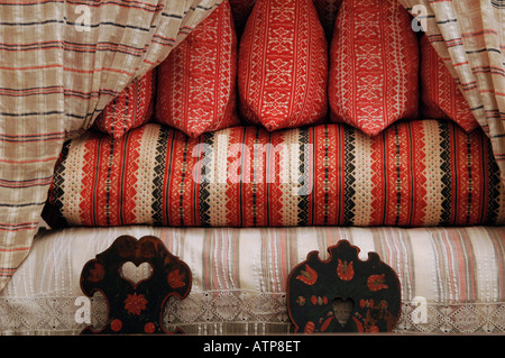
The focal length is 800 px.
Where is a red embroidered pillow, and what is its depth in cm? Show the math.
Location: (442, 90)
Edge pixels: (421, 38), (468, 131)
Apparent size = sqrt((468 - 421)**2 + (131 - 38)**2) = 104 px
True size ~ 33.0 cm
Depth = focal length * true size / apparent size = 800 * 33.0 / 104 = 253.8 cm
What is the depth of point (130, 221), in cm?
256.1
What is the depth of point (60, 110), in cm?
242.0
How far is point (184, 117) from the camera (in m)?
2.542
